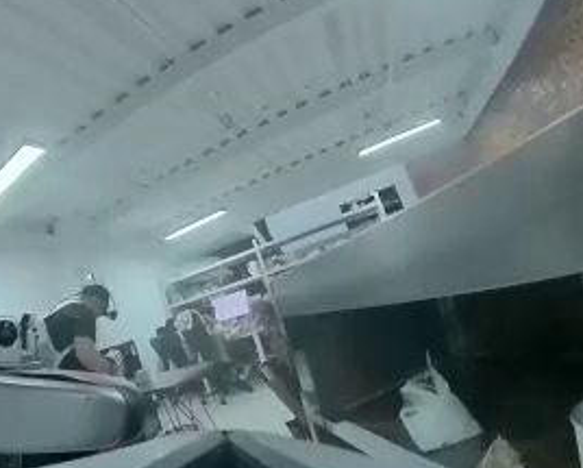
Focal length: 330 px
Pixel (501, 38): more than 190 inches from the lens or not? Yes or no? No
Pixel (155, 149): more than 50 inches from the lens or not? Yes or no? Yes
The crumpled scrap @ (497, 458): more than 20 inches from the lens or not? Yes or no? No
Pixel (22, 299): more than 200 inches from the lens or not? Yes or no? No
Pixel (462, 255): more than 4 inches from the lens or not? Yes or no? Yes
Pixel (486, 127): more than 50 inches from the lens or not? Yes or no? Yes
